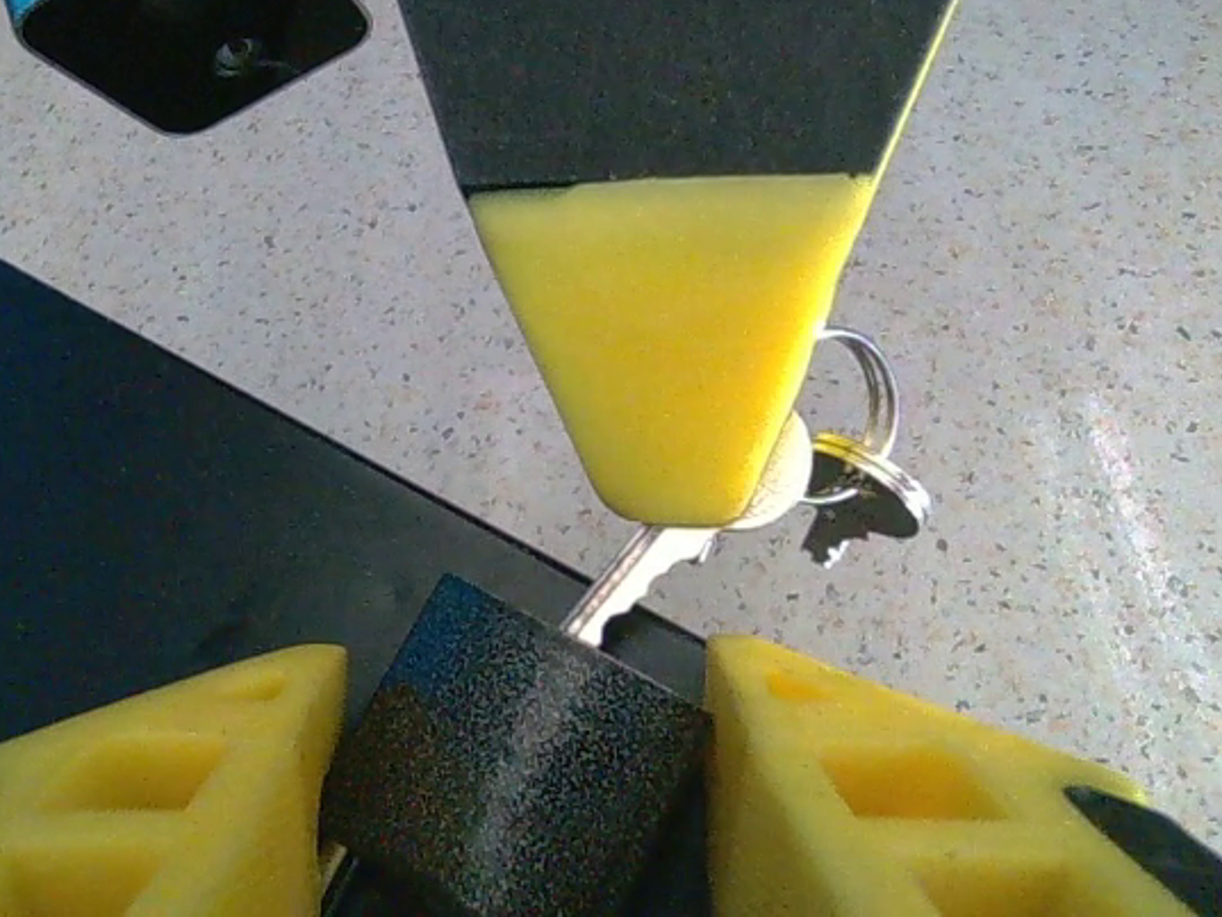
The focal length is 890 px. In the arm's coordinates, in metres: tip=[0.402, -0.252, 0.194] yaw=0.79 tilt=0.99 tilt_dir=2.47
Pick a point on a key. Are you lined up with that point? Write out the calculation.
Key: at (888, 506)
Where the gripper would land if lowered straight down: (519, 695)
Gap right in the image ≈ 0.041 m
Gap up in the image ≈ 0.020 m
Image right, in the arm's axes = (cos(yaw), sin(yaw)) = (cos(0.79), sin(0.79)) = (0.704, 0.710)
Image up, in the arm's axes = (-sin(yaw), cos(yaw)) = (-0.710, 0.704)
Move = gap right × image right + gap up × image up = 0.041 × (0.704, 0.710) + 0.020 × (-0.710, 0.704) = (0.015, 0.043) m
Target = tip + move = (0.402, -0.252) + (0.015, 0.043) = (0.417, -0.209) m
Length of the move = √(0.015² + 0.043²) = 0.046 m
Lined up (within 0.02 m)? 0.046 ≥ 0.02, so no
